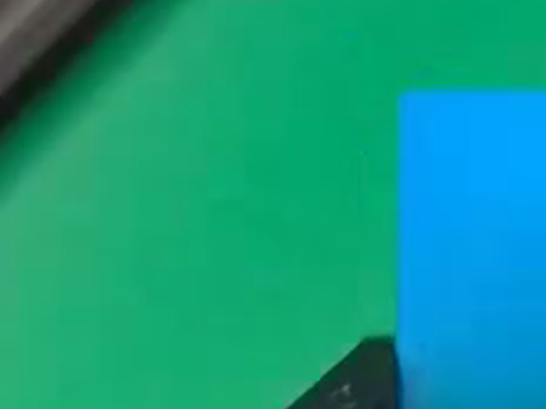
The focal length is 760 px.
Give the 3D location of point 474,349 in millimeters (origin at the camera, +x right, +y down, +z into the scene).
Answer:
(27, 20, 100)

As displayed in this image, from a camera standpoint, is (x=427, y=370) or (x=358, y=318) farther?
(x=358, y=318)

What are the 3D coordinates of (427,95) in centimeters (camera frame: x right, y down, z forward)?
(2.5, -1.8, 12.1)

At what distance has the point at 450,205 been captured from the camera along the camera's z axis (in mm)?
111

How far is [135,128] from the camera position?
0.930ft

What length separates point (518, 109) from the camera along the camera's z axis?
0.12m

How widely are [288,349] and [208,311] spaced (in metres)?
0.03

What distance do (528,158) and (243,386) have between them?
144mm

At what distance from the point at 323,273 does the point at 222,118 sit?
6.9cm

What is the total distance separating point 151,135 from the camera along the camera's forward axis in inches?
11.01

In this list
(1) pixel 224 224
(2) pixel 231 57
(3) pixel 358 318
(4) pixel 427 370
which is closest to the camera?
(4) pixel 427 370

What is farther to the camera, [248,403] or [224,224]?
[224,224]

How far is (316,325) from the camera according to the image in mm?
232

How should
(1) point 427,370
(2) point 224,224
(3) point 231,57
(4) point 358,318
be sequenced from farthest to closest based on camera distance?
(3) point 231,57 > (2) point 224,224 > (4) point 358,318 > (1) point 427,370

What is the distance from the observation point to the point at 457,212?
110 millimetres

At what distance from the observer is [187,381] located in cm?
24.0

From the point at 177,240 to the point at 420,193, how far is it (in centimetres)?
15.7

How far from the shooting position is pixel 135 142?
28.1 centimetres

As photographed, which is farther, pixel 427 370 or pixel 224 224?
pixel 224 224

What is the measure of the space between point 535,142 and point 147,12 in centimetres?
21.6

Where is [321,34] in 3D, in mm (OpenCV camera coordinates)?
(18, -59, 270)

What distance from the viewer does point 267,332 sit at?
0.24 metres

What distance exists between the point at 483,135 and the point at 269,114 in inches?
6.13
